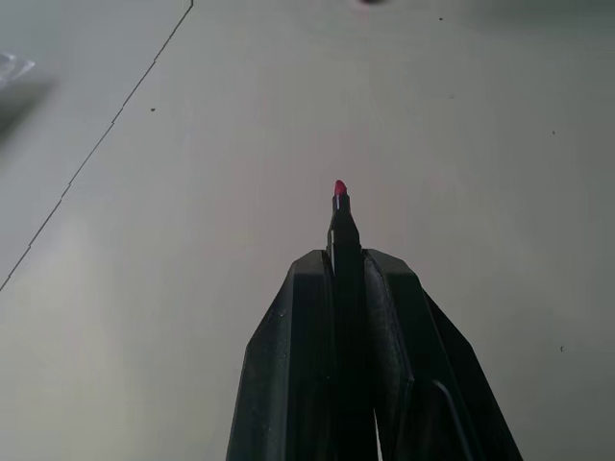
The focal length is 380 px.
Looking at this photo, what's the depth of the black marker at (x=343, y=231)? Tell me briefly.

3.7 in from the camera.

Let me know how far beyond the point at (x=367, y=295) the point at (x=37, y=102) sits along the viewing direction. Tell me briefly.

Around 6.6 in deeper.

Checking: how far is the point at (x=61, y=171) from my camera right now? Tell me briefly.

The depth is 8.6 in.

Which of these two is further from the camera: the point at (x=360, y=281), the point at (x=123, y=101)? Tell me briefly.

The point at (x=123, y=101) lies farther out.

Can you tell me whether the point at (x=306, y=322) or the point at (x=55, y=243) is closer to the camera? Tell me briefly.

Looks like the point at (x=306, y=322).

Measure how far the point at (x=123, y=101) and the black marker at (x=343, y=231) are from each other. Tell me briefly.

Straight line: 8.4 in.

